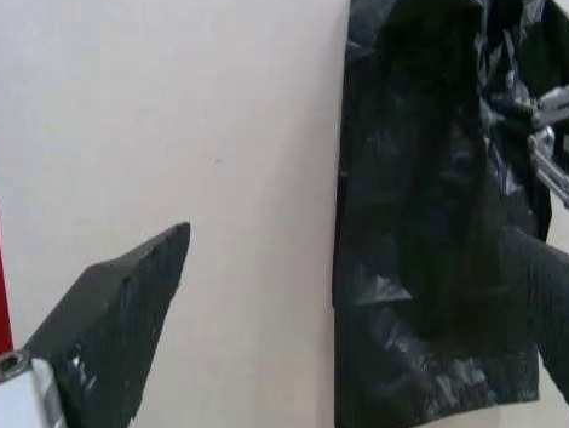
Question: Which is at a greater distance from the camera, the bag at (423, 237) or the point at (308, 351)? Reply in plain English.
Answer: Given the bag at (423, 237) and the point at (308, 351), the farther one from the lens is the point at (308, 351).

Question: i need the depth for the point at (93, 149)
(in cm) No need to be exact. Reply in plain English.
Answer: The camera sees the point at (93, 149) at a depth of 50 centimetres.

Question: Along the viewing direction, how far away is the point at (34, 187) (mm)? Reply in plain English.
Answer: The distance between the lens and the point at (34, 187) is 507 millimetres.

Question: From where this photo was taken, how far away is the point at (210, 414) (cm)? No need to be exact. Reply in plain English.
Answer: The distance between the lens and the point at (210, 414) is 60 centimetres.

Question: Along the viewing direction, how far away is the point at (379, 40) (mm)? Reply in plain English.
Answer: The distance between the lens and the point at (379, 40) is 473 millimetres.

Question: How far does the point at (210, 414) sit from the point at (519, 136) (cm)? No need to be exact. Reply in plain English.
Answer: The 3D distance between the point at (519, 136) and the point at (210, 414) comes to 52 centimetres.

